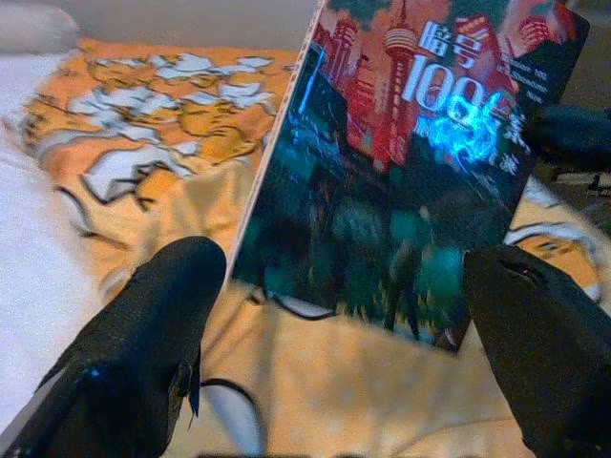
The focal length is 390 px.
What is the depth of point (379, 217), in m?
0.219
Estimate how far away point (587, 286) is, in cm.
45.6
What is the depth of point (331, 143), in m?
0.214
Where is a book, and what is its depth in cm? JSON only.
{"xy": [397, 162], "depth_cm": 21.7}
